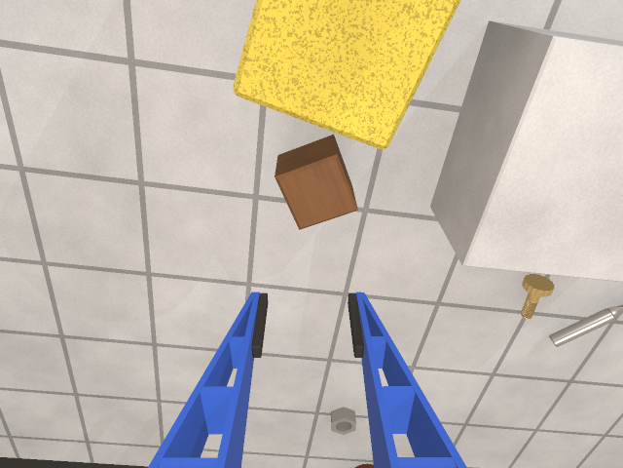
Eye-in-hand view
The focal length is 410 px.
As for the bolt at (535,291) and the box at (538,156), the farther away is the bolt.
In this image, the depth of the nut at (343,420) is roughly 27 cm.
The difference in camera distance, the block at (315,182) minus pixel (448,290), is -6 cm.
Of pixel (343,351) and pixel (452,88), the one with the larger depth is pixel (343,351).
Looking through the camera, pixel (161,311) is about 23 cm away.
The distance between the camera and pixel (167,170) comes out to 19 cm.
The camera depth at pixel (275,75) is 13 cm.
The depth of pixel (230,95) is 17 cm.
